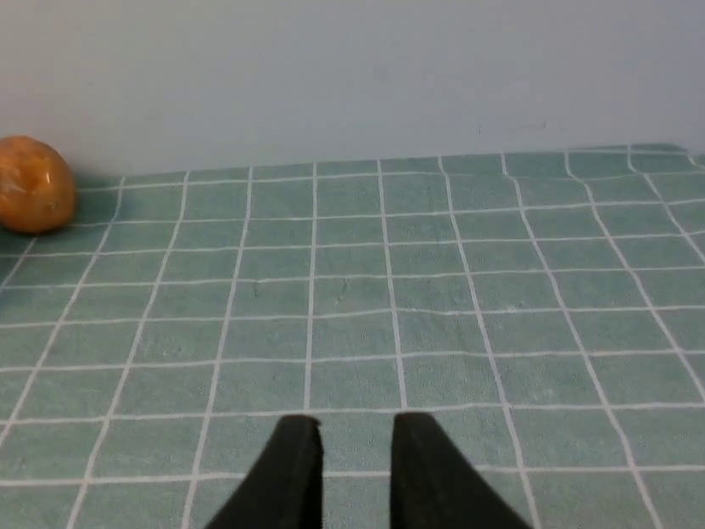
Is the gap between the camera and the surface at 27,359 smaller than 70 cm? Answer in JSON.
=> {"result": true}
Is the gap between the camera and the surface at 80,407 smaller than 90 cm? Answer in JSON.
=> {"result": true}
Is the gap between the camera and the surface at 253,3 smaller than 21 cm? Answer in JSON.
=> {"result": false}
